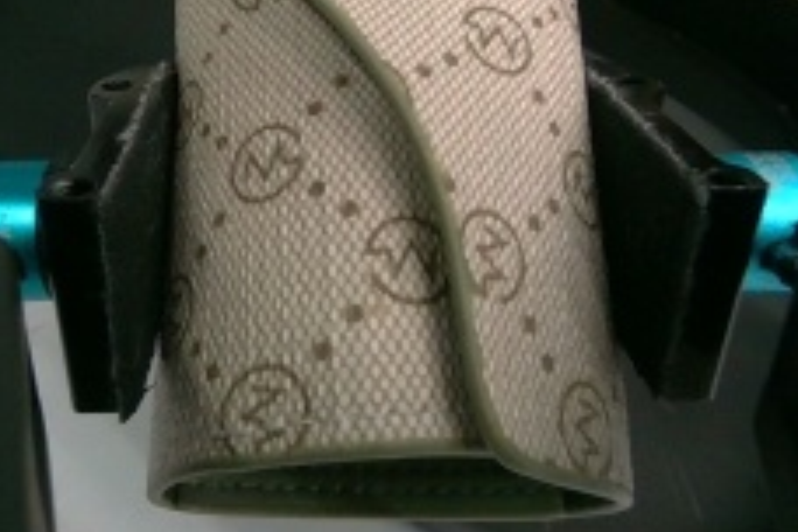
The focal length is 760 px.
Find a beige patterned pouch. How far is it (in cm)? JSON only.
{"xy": [393, 379], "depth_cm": 7.9}
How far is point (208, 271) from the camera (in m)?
0.090
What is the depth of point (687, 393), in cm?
8.6
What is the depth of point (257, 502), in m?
0.099
